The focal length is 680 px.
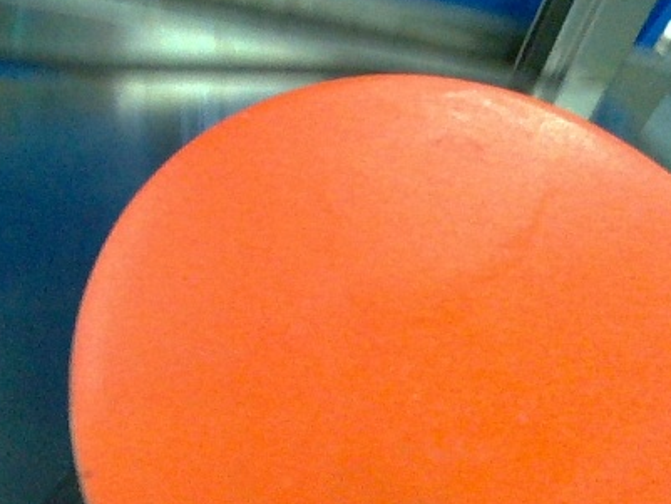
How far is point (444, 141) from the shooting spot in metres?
0.09

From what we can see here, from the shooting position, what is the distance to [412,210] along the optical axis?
78 mm

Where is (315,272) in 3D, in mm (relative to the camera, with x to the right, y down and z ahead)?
(-2, 2, 73)

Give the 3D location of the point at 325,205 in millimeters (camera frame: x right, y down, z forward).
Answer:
(-1, -5, 77)

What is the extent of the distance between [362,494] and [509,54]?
1.836 ft

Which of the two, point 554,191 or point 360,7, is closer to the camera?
point 554,191

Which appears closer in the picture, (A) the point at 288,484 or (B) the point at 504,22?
(A) the point at 288,484

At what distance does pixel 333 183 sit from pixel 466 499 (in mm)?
36

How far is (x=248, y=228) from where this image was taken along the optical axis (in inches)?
2.93

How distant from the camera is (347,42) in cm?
50.7

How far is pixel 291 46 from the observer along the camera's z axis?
47.6 cm

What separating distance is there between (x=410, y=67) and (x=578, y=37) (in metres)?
0.12

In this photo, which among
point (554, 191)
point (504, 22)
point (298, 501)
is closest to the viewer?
point (298, 501)

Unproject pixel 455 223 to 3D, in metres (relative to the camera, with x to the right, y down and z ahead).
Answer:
(0.013, -0.003, 0.078)

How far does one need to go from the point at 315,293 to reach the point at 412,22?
50.0cm

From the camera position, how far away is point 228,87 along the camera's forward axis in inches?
17.64

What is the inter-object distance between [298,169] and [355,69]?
44.6cm

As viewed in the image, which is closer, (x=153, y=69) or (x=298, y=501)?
(x=298, y=501)

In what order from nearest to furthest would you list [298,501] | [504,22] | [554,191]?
[298,501], [554,191], [504,22]

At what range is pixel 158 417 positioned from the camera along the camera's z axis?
0.209ft

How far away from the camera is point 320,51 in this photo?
0.49m

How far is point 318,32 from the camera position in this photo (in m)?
0.50

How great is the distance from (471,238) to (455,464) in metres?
0.03
